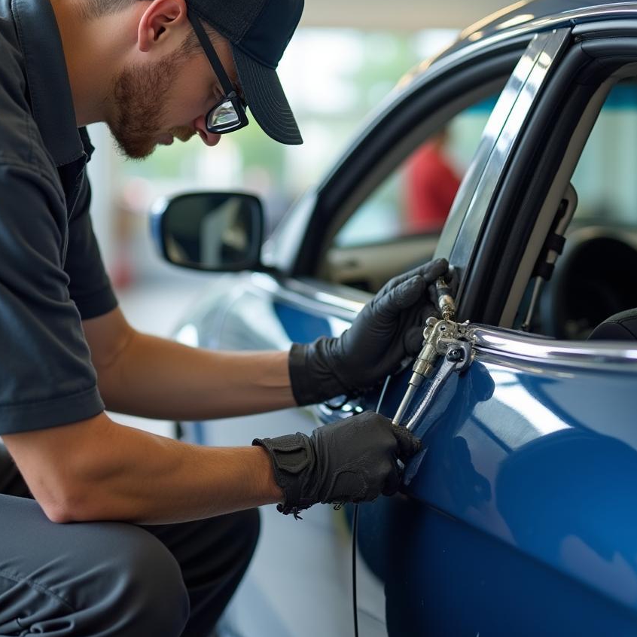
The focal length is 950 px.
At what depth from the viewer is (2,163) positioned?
1120 mm

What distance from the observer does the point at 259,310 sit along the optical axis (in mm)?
2017

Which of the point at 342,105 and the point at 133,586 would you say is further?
the point at 342,105

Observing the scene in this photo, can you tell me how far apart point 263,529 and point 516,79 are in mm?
976

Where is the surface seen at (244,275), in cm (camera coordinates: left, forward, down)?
(18, 226, -10)

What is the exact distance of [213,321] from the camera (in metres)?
2.23

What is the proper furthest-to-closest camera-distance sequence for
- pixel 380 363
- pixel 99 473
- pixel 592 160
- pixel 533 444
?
pixel 592 160, pixel 380 363, pixel 99 473, pixel 533 444

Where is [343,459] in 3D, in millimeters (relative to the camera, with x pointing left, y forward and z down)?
(-32, 1224, 181)

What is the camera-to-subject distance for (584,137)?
1.32 m

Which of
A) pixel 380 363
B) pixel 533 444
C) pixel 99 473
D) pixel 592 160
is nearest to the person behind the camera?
pixel 533 444

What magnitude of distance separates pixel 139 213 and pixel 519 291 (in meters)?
12.7

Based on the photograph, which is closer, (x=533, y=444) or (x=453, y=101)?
(x=533, y=444)

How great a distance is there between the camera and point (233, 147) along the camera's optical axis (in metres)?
13.5

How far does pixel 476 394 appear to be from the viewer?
3.67 ft

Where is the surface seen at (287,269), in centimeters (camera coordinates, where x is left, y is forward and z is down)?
(7, 204, -10)

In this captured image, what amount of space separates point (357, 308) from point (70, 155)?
0.54m

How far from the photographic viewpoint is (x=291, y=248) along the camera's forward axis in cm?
205

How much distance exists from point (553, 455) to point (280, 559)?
2.81ft

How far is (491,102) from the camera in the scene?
7.60ft

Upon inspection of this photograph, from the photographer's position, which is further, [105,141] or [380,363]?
[105,141]

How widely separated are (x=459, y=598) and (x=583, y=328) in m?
1.40

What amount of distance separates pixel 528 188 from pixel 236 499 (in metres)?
0.58

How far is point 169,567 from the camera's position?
4.18ft
